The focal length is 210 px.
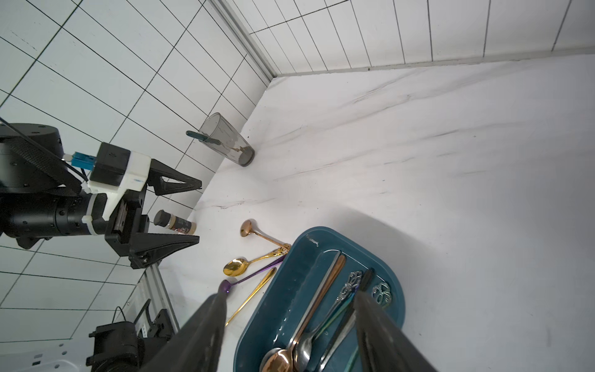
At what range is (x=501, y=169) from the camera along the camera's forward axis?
266 millimetres

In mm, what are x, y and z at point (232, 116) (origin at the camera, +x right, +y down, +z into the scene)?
(-197, -228, 733)

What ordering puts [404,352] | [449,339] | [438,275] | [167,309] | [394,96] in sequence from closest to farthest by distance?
[404,352]
[449,339]
[438,275]
[394,96]
[167,309]

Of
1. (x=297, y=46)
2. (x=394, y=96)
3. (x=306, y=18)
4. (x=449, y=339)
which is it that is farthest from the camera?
(x=297, y=46)

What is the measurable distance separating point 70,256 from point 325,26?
2.743 ft

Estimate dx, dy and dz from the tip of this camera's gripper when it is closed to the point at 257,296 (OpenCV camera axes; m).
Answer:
(-0.062, 0.148, 0.306)

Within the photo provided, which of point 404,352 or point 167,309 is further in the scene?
point 167,309

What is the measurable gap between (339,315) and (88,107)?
2.218 ft

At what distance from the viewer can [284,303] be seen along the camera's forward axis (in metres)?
0.338

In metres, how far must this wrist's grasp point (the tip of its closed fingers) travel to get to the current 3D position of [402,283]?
0.246

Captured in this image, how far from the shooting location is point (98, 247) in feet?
1.893

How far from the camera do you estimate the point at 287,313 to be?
34.2 cm

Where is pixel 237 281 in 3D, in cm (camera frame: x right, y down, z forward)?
(-11.1, 19.1, 44.5)

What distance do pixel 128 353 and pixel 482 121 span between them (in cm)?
69.7

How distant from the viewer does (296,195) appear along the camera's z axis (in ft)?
1.478

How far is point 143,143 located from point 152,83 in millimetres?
153

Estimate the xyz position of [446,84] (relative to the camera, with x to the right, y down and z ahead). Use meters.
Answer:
(0.271, -0.162, 0.357)

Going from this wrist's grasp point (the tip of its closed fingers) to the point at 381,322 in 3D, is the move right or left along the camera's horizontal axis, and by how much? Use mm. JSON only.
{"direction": "right", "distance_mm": 33}

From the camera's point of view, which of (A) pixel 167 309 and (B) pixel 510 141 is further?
(A) pixel 167 309

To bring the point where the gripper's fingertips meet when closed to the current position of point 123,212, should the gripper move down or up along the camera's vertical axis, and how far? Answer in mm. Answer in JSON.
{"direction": "up", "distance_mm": 21}

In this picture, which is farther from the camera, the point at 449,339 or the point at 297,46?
the point at 297,46

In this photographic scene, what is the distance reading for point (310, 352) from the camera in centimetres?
28.6

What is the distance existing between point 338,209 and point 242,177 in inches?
12.54

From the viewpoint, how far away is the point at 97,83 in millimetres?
490

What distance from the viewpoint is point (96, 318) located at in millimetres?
620

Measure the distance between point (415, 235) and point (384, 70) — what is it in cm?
33.9

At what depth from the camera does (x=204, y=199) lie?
0.660 m
